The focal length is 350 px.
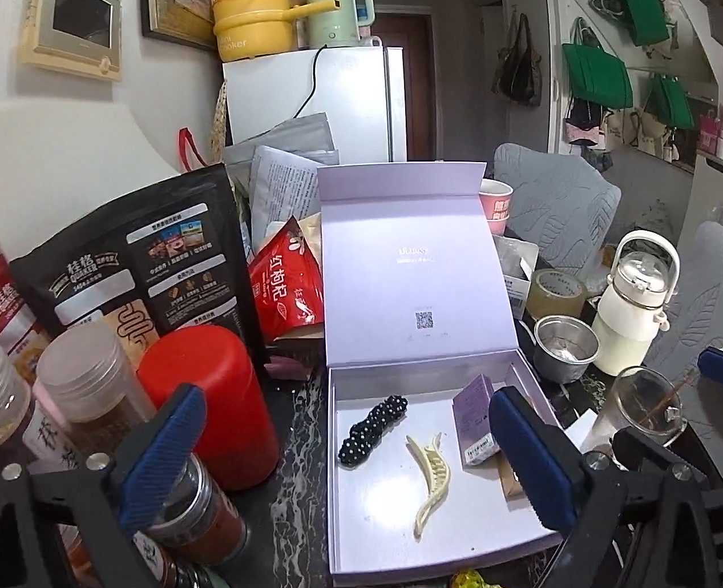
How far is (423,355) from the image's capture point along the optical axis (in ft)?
1.230

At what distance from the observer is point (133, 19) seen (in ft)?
1.280

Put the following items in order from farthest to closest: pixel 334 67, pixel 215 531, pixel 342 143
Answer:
pixel 342 143 > pixel 334 67 > pixel 215 531

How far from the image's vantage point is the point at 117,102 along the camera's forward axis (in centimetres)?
39.9

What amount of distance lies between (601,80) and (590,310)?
1570 mm

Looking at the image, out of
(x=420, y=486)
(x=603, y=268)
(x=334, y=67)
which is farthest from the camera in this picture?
(x=603, y=268)

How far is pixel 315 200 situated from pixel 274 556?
0.458 m

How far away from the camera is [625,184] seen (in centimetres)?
172.0

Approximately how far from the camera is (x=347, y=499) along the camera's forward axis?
29.3 centimetres

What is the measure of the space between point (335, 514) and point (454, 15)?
3.755 m

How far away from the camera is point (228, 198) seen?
321mm

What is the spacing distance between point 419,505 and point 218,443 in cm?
19.0

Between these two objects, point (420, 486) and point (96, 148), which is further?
point (96, 148)

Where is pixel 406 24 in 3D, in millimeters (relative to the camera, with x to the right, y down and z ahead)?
(517, -2820, 2872)

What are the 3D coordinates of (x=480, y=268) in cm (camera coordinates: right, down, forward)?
(14.7, -3.1, 41.5)

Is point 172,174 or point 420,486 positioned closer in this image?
point 420,486

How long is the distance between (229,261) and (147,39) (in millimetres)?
573

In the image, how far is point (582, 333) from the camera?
41.0cm

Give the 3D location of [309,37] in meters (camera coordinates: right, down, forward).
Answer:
(-0.143, -0.741, 0.810)

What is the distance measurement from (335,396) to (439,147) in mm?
3749

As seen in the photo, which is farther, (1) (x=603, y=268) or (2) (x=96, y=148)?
(1) (x=603, y=268)

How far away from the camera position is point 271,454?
31.2 centimetres

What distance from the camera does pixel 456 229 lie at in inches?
17.25
